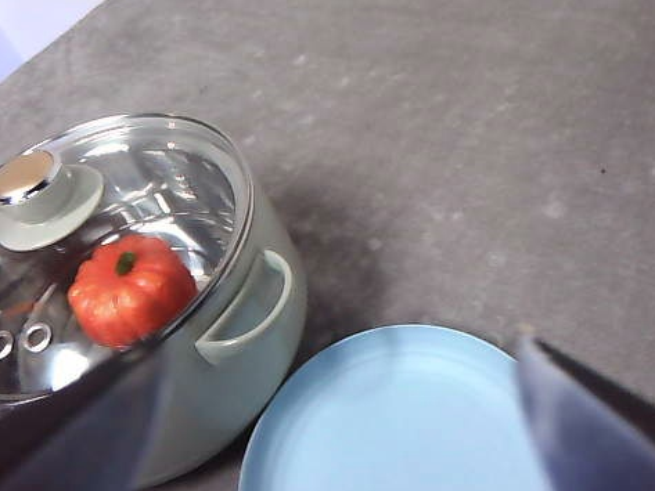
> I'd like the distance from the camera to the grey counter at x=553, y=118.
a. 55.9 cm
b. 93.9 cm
a
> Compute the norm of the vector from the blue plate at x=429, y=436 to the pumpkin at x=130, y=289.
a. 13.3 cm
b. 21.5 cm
b
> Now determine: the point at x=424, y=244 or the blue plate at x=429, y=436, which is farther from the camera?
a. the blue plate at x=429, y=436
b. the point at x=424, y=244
b
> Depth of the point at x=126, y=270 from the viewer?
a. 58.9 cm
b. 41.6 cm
b
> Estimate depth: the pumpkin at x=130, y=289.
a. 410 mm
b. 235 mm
a
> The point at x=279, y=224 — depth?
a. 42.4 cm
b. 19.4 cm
a
